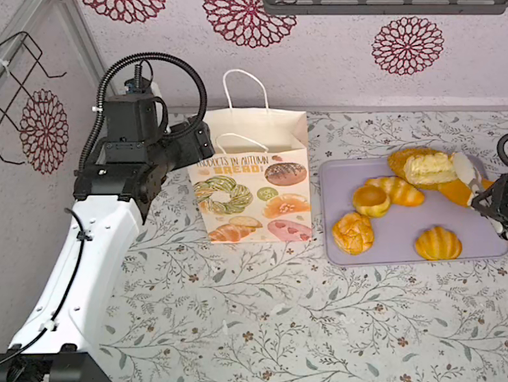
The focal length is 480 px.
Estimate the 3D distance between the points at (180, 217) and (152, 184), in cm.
47.0
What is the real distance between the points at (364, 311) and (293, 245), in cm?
19.6
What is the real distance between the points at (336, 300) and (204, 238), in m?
0.301
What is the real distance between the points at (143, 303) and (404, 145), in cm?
66.8
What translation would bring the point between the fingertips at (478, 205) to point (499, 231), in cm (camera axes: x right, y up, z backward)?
0.7, -3.2, 8.0
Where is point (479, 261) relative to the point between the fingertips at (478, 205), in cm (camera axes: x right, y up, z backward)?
5.0, -12.6, -14.9
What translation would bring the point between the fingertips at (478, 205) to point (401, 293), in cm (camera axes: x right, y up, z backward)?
-11.3, -17.9, -10.8
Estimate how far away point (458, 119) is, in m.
1.226
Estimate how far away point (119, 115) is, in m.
0.594
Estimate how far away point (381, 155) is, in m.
1.150
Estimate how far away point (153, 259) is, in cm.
97.8
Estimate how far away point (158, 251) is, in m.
0.985
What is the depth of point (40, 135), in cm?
96.5
